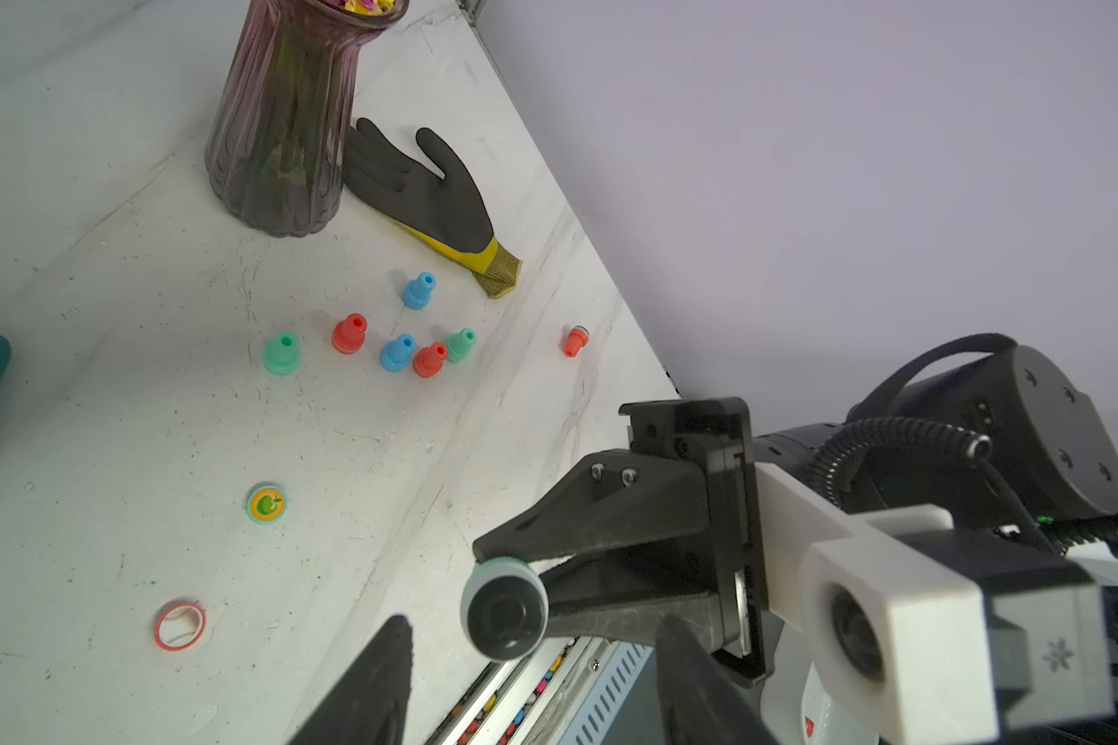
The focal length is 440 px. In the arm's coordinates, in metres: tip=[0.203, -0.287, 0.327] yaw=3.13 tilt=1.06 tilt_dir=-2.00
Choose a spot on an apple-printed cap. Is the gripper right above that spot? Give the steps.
Apple-printed cap: at (268, 503)
Spot straight below the gripper: (290, 626)
Offset right in the picture ≈ -0.033 m
Offset up in the picture ≈ 0.080 m
Picture right, in the arm's axes = (cos(yaw), sin(yaw)) = (cos(3.13), sin(3.13)) = (-1.000, 0.012)
Picture up, in the arm's axes = (-sin(yaw), cos(yaw)) = (-0.012, -1.000)
Move = offset right * picture right + offset up * picture up = -0.033 * (-1.000, 0.012) + 0.080 * (-0.012, -1.000) = (0.032, -0.080) m
Goal = tip + move = (0.203, -0.287) + (0.032, -0.080) = (0.235, -0.367) m
Distance to move = sqrt(0.032^2 + (-0.080)^2) = 0.086 m
Lined up (within 0.02 m)? 0.086 >= 0.02, so no
